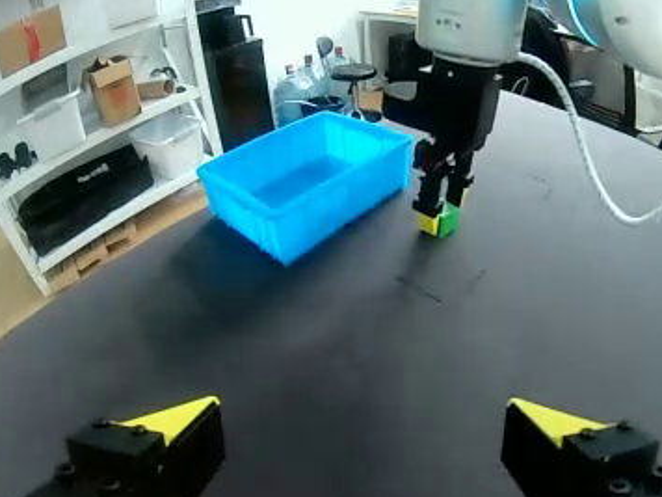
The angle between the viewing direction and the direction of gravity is 51°.
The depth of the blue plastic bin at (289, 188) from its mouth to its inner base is 2.6in.
